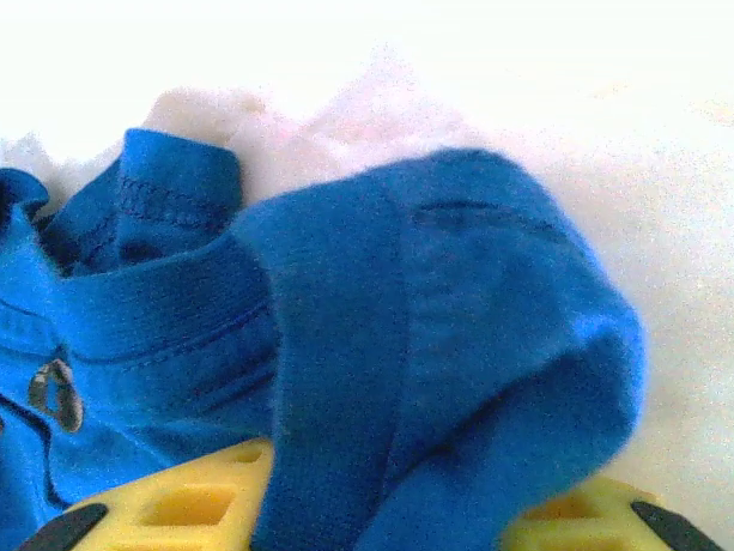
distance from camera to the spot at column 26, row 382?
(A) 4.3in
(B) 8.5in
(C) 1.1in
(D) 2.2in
(A)

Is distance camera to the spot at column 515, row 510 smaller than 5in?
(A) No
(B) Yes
(B)

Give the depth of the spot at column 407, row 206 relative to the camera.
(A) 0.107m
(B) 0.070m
(B)

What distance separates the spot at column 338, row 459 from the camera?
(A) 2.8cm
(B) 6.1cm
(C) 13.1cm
(B)

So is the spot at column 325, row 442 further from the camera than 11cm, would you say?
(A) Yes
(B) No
(B)

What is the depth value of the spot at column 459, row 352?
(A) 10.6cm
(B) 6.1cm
(B)

